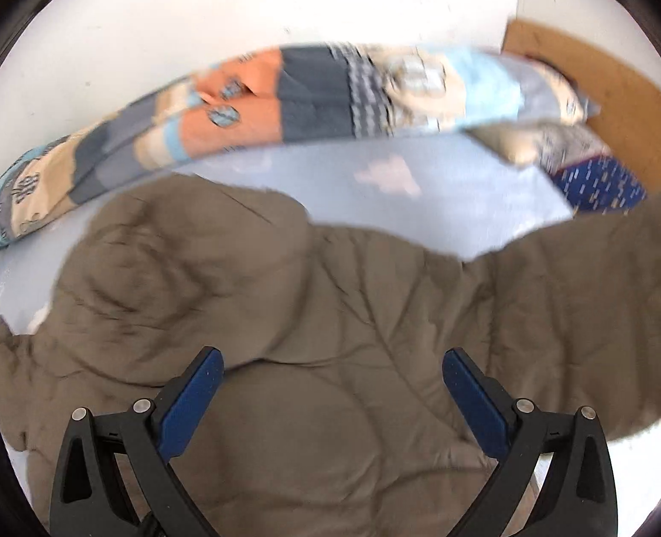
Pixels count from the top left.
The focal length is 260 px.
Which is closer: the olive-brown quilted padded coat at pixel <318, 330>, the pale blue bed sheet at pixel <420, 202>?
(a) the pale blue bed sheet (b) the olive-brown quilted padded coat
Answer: (b)
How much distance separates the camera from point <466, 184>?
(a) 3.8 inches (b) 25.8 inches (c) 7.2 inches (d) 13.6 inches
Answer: (d)
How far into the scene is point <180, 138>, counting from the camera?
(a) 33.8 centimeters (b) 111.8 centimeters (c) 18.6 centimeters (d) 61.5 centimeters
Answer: (a)
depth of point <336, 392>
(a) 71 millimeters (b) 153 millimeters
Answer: (b)
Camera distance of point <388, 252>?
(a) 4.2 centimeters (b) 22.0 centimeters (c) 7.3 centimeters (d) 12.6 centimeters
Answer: (b)
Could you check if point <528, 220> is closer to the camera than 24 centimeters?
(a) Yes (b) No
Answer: (b)
